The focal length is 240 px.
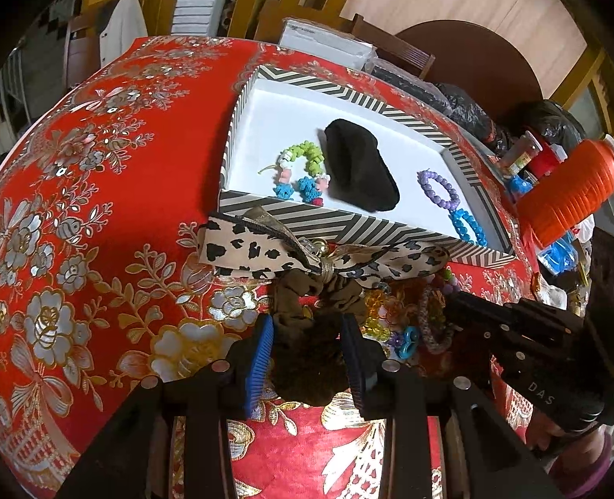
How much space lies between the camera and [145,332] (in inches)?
4.05

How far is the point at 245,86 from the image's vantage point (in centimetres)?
18.4

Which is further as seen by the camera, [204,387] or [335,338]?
[335,338]

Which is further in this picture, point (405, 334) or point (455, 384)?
point (405, 334)

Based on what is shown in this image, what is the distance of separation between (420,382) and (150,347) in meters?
0.125

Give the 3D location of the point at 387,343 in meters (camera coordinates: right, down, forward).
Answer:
(0.054, 0.062, 0.146)

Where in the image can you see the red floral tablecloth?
(91,229)

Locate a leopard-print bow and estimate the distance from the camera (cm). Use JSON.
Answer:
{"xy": [245, 245], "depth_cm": 11.1}

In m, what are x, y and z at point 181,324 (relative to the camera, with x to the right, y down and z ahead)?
(-0.067, 0.039, 0.113)

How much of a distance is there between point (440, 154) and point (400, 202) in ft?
0.712

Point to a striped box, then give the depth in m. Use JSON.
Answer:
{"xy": [335, 226], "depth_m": 0.148}

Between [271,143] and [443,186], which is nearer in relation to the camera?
[271,143]

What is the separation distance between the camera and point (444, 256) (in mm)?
144

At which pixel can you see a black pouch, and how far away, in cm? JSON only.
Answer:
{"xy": [358, 166], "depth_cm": 17.9}

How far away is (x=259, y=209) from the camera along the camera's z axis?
0.128m

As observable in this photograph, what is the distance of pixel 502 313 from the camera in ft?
0.409

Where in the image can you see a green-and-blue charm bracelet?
(312, 155)

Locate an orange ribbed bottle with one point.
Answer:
[570,190]

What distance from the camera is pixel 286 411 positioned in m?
0.107

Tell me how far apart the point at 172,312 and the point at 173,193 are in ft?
0.279

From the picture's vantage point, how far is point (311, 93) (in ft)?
0.875

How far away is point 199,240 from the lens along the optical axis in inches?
5.52

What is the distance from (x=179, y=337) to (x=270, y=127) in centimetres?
20.3
